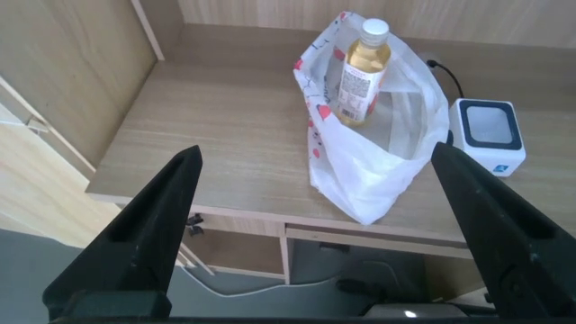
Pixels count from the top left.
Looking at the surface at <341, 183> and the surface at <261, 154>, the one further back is the surface at <261, 154>.
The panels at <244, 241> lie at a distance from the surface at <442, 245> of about 62.6 cm.
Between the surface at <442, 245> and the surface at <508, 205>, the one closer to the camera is the surface at <508, 205>.
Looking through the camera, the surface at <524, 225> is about 8.8 cm away.
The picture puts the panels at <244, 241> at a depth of 96.8 cm.
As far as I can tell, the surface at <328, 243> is 107.7 cm from the camera.
